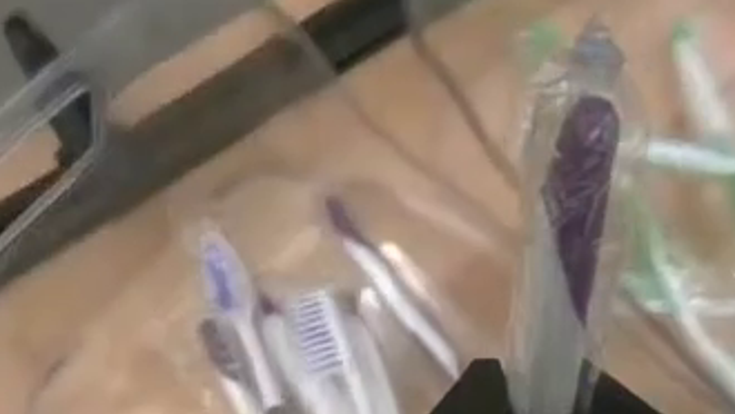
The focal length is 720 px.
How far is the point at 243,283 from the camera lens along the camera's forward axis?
0.28 meters

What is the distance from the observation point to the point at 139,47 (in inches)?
11.55

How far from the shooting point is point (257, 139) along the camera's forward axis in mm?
294

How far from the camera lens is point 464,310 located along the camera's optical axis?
0.900ft

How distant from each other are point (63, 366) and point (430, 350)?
0.13m

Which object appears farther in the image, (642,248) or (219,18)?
(219,18)

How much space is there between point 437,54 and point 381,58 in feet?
0.07

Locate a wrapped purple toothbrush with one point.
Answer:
(569, 212)

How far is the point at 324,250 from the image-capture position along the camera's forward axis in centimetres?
27.9

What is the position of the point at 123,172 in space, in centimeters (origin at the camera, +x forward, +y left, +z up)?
(28.3, 8.8, 1.2)

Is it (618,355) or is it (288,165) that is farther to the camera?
(288,165)

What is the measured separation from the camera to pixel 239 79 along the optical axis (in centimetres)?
28.8

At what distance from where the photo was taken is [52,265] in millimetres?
284

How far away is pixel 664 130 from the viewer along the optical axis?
0.29 meters

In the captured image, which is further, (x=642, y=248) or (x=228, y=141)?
(x=228, y=141)

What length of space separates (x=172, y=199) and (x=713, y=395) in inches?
8.58

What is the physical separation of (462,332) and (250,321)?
79mm

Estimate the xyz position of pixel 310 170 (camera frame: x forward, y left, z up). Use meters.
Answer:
(0.290, 0.021, 0.014)
